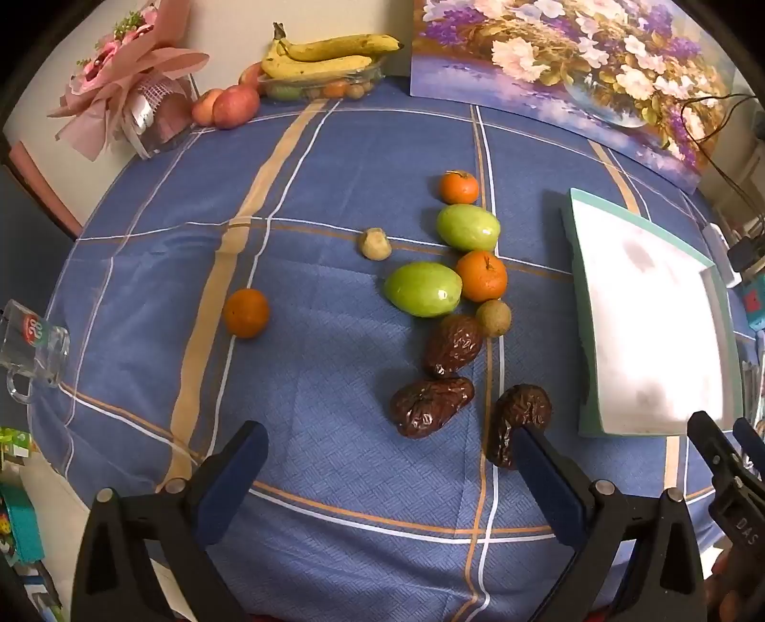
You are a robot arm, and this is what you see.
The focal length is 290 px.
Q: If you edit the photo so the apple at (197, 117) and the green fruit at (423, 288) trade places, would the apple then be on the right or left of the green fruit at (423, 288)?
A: right
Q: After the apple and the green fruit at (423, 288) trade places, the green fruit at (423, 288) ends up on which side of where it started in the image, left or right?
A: left
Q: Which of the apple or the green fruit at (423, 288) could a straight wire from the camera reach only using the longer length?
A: the apple
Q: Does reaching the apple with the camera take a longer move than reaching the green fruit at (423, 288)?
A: yes
